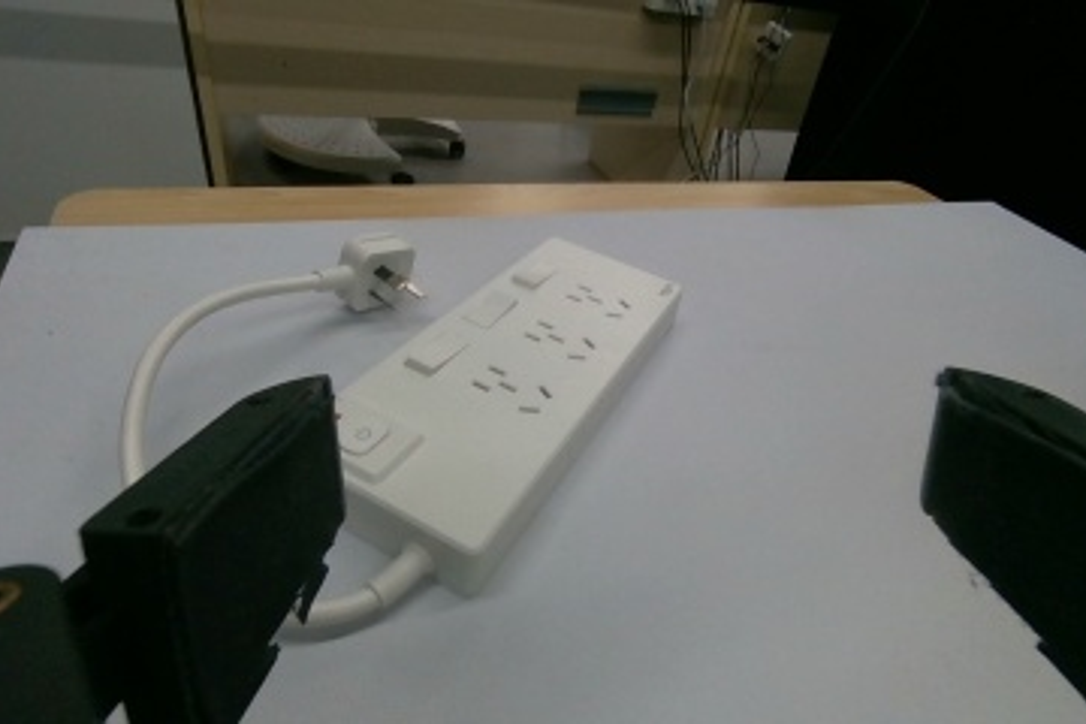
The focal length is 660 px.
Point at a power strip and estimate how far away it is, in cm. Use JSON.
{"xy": [469, 417], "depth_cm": 25.7}
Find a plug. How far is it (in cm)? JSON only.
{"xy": [378, 254], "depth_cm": 32.0}
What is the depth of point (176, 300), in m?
0.323
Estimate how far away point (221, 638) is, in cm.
6.5
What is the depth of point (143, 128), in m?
1.219
